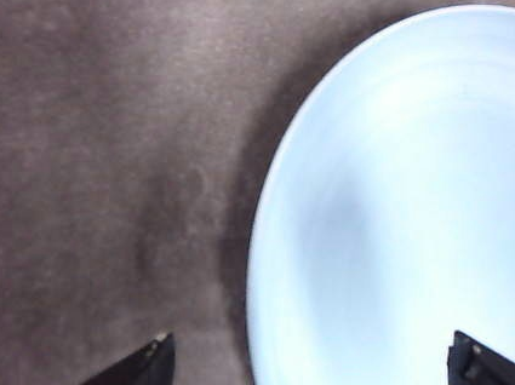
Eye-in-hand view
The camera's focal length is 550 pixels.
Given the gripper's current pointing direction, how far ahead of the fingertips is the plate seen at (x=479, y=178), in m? About 0.096 m
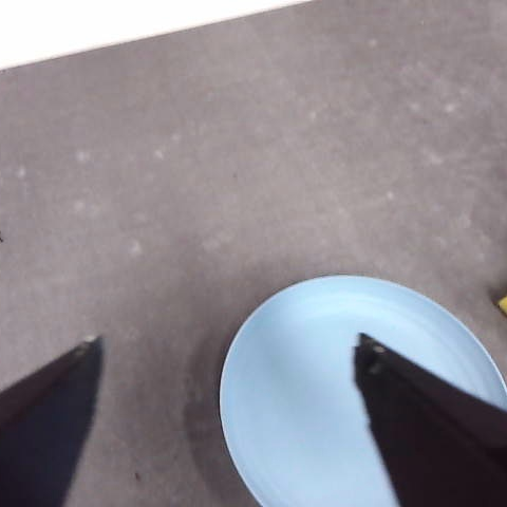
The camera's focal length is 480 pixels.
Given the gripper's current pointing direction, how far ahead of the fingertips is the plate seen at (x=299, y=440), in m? About 0.160 m
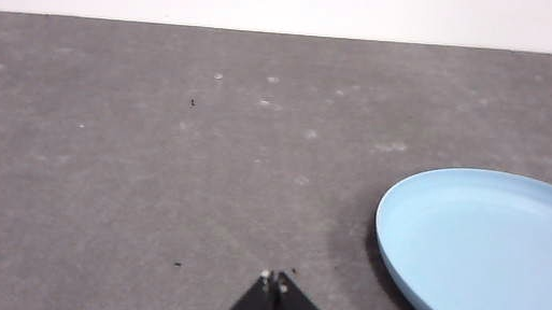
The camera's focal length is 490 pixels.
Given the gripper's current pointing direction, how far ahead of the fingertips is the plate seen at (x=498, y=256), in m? About 0.189 m
